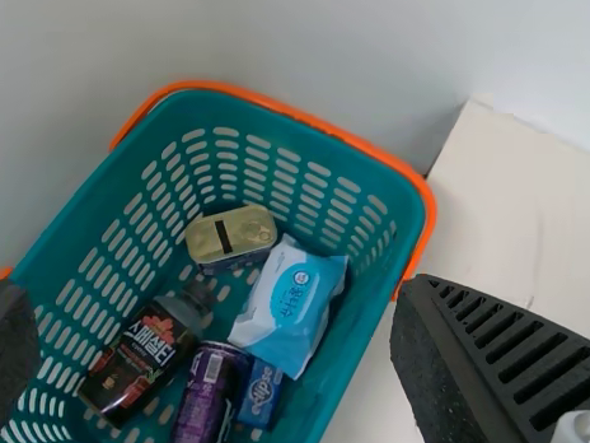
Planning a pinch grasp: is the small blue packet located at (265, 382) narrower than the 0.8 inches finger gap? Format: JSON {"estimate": false}
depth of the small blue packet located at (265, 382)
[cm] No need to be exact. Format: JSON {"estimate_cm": 52}
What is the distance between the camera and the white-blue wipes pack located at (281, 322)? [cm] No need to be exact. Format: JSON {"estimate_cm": 51}
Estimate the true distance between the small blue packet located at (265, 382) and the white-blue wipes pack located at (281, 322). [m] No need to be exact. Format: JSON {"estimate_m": 0.06}
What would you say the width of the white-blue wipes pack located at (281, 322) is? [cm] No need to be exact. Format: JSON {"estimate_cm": 8}
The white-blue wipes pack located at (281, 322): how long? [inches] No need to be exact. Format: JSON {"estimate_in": 5}
